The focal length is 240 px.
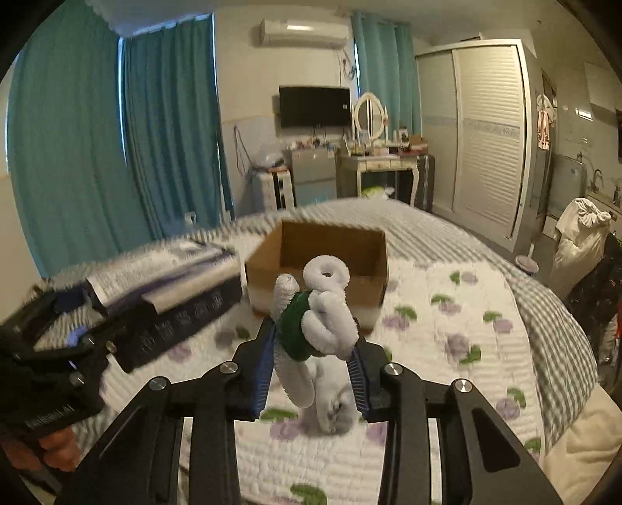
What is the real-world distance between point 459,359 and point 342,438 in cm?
21.9

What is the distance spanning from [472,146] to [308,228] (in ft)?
7.660

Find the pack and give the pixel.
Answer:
[167,287]

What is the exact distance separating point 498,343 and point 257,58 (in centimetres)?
254.7

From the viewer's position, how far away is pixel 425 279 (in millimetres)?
470

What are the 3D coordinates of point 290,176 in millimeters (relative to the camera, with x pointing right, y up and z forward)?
(-168, 699, 1890)

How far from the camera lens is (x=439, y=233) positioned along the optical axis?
23.90 inches

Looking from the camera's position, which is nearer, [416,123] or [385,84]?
[385,84]

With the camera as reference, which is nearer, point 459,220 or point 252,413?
point 252,413

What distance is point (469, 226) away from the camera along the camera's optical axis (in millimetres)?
2136

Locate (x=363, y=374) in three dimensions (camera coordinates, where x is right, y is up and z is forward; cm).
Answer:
(1.9, -4.1, 7.8)

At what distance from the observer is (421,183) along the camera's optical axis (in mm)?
2306

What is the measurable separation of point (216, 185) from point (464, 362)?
226.3 centimetres

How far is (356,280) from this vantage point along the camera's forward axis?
32.3 cm

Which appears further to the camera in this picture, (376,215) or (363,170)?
(363,170)

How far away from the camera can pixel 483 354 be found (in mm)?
290

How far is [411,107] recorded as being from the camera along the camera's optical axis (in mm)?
2217

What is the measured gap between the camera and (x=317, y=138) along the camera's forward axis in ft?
6.981
